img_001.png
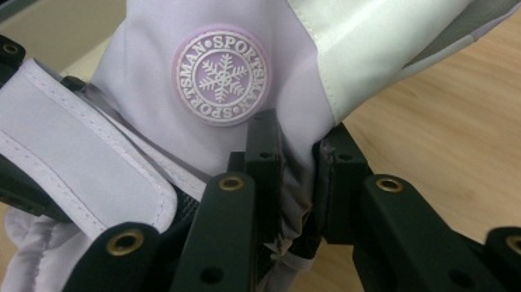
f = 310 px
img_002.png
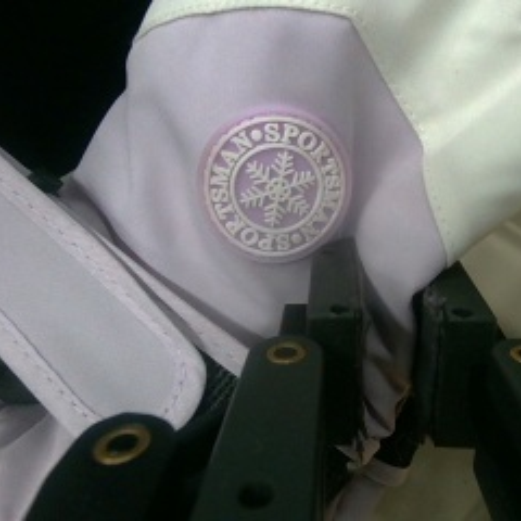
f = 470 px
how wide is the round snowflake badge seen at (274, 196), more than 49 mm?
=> No
